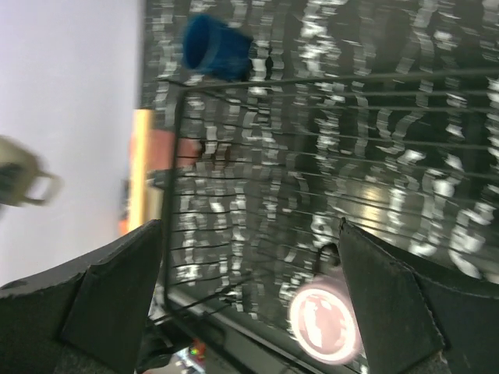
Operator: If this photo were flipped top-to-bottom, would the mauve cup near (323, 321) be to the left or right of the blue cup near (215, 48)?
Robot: right
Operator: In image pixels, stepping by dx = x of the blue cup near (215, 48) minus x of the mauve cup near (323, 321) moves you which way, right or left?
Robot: left
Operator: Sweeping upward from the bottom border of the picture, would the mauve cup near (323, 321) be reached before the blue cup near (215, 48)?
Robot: yes
